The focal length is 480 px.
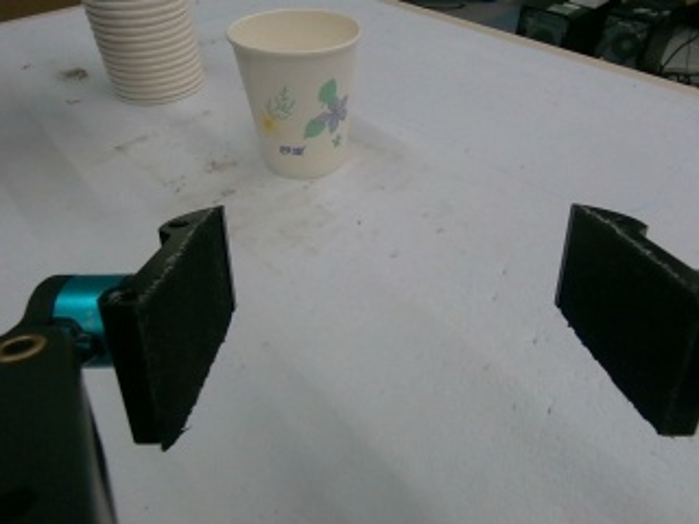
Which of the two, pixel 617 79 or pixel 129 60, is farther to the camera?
pixel 617 79

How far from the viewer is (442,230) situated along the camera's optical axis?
10.19 inches

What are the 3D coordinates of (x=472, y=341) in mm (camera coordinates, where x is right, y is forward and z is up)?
(54, 206, -35)

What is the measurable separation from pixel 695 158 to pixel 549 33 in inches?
55.23

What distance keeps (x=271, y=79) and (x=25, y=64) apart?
0.315 metres

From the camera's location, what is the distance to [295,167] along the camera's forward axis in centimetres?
28.8

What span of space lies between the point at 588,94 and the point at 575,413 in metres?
0.292

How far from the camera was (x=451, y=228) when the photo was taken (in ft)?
0.852

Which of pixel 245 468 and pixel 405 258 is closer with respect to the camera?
pixel 245 468

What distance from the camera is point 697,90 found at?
38.2 centimetres

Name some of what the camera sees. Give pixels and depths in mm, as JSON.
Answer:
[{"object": "cup", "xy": [293, 90], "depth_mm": 250}]

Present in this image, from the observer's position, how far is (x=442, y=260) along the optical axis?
242mm

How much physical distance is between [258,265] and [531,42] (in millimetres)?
378

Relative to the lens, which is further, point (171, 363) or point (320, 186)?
point (320, 186)

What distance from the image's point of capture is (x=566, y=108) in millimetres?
359

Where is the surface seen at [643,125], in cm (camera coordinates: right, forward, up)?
(21.4, 34.0, 10.0)

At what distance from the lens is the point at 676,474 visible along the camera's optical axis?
0.541ft

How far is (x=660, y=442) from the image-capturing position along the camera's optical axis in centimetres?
17.3
